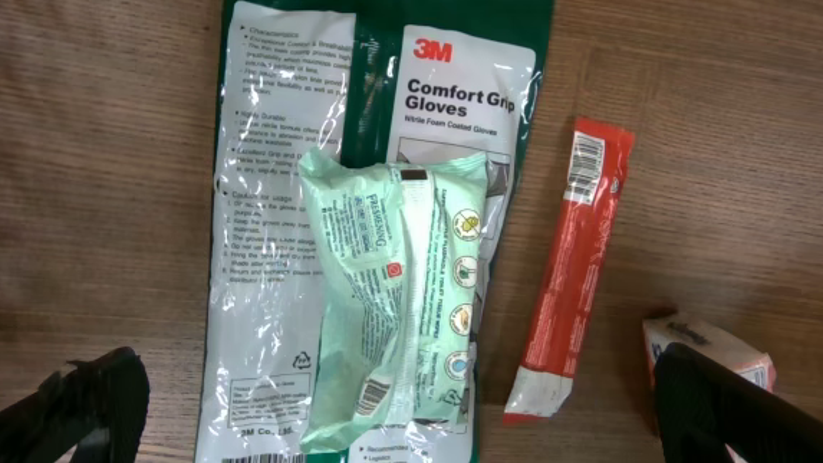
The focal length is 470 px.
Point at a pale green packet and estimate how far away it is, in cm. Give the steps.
Pixel: (392, 212)
Edges: (393, 164), (393, 423)
Apparent span = 423 - 164 = 259 px
Actual span ~ 10.9 cm
Depth = focal length * actual span / apparent span = 470 * 10.9 / 259 = 19.8 cm
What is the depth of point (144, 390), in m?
0.078
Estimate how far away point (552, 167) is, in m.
0.227
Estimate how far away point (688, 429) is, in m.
0.083
